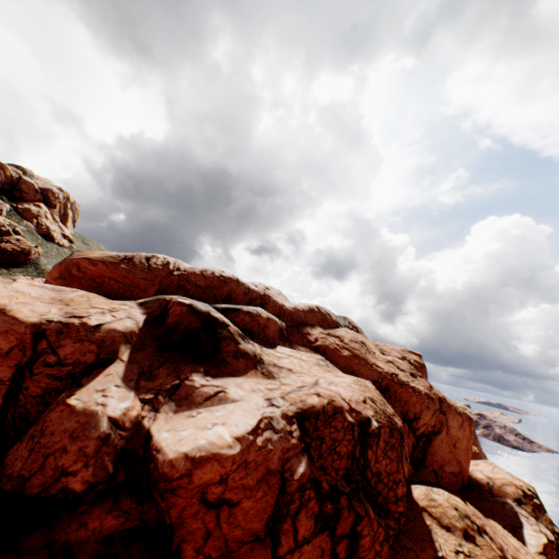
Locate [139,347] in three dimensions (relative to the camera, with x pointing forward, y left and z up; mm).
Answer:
(19159, 9348, -4624)

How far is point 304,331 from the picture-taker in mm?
30947

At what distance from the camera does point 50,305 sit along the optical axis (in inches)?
738

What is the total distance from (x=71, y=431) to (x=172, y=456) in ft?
16.3

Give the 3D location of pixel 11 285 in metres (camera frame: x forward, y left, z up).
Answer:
(18.78, 17.57, -0.43)

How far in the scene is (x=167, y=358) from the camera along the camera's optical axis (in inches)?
762

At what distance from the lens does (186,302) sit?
2229cm

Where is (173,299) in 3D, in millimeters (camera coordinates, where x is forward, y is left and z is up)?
(22013, 8135, -1605)

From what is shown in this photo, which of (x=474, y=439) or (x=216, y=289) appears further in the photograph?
(x=474, y=439)

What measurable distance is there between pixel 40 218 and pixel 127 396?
7642cm

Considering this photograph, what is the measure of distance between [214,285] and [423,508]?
23588 mm

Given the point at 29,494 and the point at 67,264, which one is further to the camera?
the point at 67,264

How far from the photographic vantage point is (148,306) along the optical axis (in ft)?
76.1

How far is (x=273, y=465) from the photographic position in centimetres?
1358

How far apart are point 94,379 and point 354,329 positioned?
2934 cm

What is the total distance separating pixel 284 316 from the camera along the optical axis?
1231 inches

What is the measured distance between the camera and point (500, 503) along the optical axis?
29.0 m

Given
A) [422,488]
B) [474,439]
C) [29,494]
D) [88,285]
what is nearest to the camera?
[29,494]

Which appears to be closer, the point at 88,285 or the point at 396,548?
the point at 396,548

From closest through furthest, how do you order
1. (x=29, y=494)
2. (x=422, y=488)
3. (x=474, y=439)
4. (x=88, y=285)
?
(x=29, y=494), (x=422, y=488), (x=88, y=285), (x=474, y=439)

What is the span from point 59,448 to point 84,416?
142cm

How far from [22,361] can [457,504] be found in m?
29.6

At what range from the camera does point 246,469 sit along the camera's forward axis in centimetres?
1264
